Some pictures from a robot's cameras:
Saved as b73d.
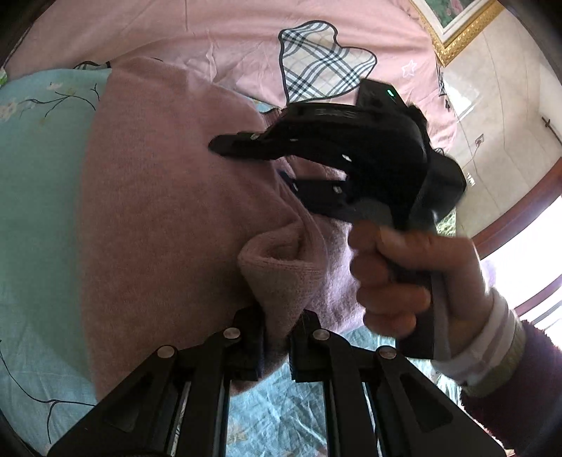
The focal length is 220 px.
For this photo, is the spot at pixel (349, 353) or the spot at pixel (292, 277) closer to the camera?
The spot at pixel (349, 353).
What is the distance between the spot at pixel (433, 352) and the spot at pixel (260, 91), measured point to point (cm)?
About 42.8cm, straight-line.
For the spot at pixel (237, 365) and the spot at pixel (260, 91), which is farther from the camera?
The more distant is the spot at pixel (260, 91).
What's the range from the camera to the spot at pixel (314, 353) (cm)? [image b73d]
Depth: 7.2cm.
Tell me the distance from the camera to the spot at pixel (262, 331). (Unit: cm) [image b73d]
It's roughly 8.5cm from the lens.
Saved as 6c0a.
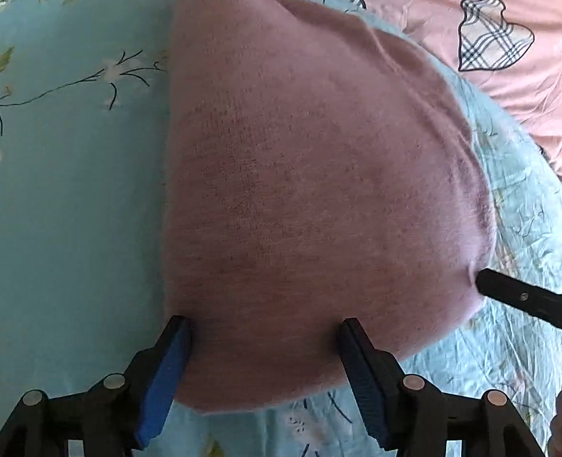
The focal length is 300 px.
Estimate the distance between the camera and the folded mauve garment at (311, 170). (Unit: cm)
It's about 12.4cm away.
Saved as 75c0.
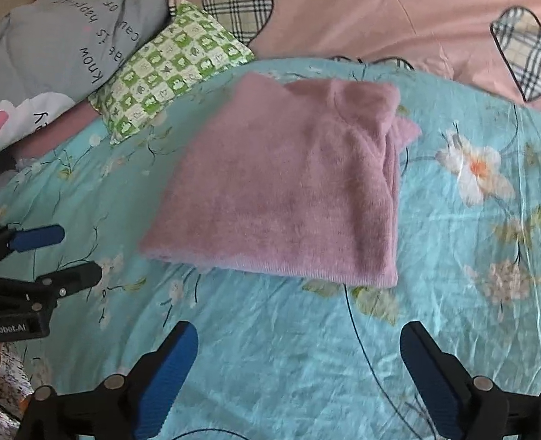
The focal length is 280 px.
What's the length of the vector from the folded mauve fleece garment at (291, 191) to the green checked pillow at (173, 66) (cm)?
roughly 48.7cm
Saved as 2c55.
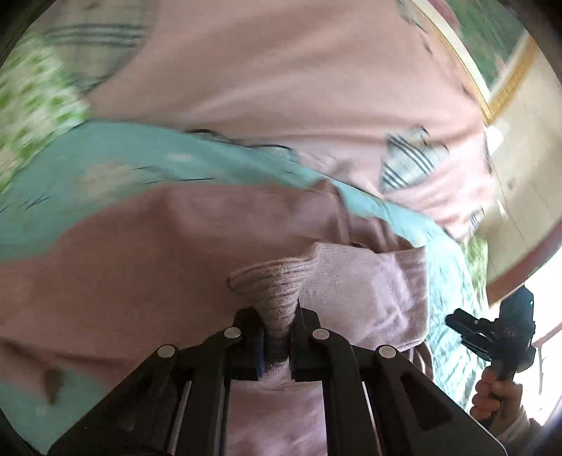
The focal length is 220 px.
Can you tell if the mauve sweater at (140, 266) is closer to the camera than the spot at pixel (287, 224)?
Yes
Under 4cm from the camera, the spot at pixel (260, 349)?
No
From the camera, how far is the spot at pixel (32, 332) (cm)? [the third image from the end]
The camera is 9.3cm from the spot at pixel (32, 332).
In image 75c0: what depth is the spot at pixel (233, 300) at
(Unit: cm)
Roughly 22.9cm.
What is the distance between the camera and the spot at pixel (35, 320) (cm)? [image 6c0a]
Roughly 9.6cm.
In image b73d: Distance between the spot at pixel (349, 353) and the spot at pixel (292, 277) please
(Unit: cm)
About 3.7cm, straight-line.
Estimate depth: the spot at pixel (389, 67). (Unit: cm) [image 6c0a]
Around 19.6cm.
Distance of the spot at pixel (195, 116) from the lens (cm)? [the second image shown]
Roughly 11.8cm from the viewpoint.
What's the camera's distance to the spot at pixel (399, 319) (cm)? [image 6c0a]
12.8cm from the camera.
